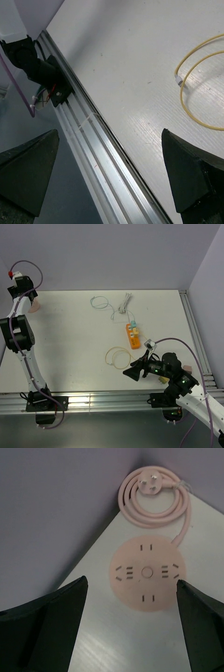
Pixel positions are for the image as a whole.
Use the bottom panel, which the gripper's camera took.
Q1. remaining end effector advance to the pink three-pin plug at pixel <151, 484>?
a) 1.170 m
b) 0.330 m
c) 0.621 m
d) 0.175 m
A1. d

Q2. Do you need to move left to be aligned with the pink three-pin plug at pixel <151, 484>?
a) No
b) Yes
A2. a

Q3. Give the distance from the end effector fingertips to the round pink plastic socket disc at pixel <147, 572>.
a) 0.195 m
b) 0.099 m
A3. b

